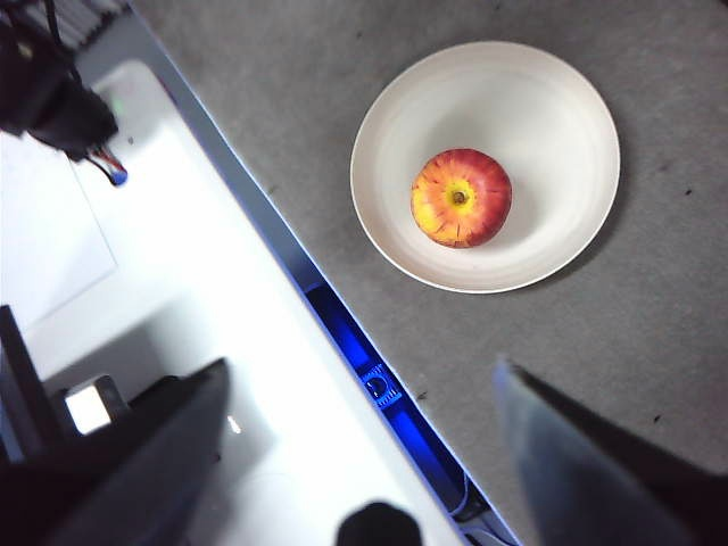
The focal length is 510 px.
Was the camera aimed too far right to have the plate at (x=509, y=101) centred? no
Is the gripper's right side, from the camera's view, the side facing the apple? yes
Does the right half of the photo contain less or more of the plate at (x=509, y=101) than the left half? more
